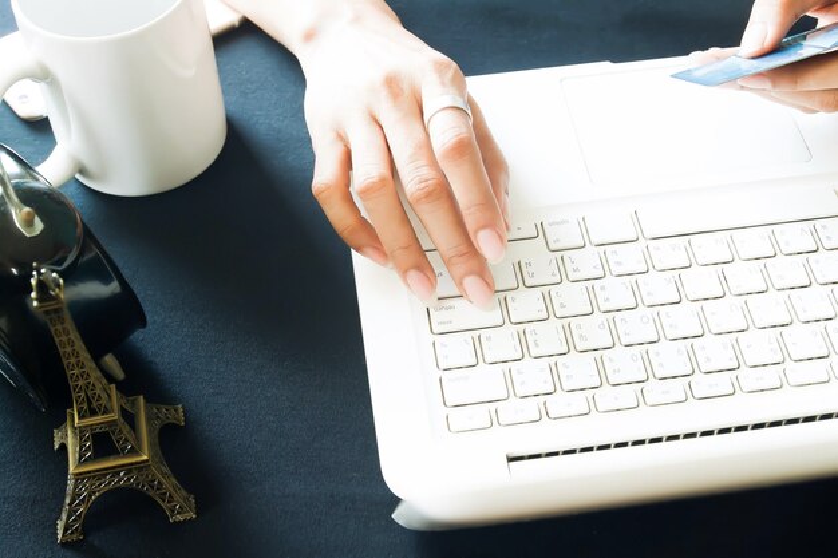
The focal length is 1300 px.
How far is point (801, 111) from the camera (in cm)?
61.7
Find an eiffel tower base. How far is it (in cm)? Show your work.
Position in the image: (121, 469)
Opposite edges: (66, 493), (184, 423)
Size in pixels = sqrt((184 - 66)**2 + (493 - 423)**2) = 137 px
Physical size ~ 5.7 cm
Distance from the camera = focal length * physical size / size in pixels = 1300 * 5.7 / 137 = 54.1 cm
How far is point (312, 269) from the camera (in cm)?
61.2
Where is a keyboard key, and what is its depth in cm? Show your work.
Position in the image: (450, 287)
Opposite edges: (437, 276), (517, 277)
Size in pixels = sqrt((517 - 437)**2 + (277 - 276)**2) = 80 px
Physical size ~ 3.4 cm
Distance from the camera = focal length * physical size / size in pixels = 1300 * 3.4 / 80 = 55.2 cm
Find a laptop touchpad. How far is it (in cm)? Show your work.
Position in the image: (675, 130)
Opposite edges: (570, 117), (806, 146)
Size in pixels = sqrt((806 - 570)**2 + (146 - 117)**2) = 238 px
Physical size ~ 11.1 cm
Distance from the camera = focal length * physical size / size in pixels = 1300 * 11.1 / 238 = 60.6 cm
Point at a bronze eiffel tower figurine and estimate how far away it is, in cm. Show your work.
Position in the image: (105, 428)
Opposite edges: (40, 273), (169, 519)
Size in pixels = sqrt((169 - 40)**2 + (519 - 273)**2) = 278 px
Physical size ~ 11.5 cm
Distance from the camera = focal length * physical size / size in pixels = 1300 * 11.5 / 278 = 53.8 cm
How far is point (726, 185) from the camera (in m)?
0.588
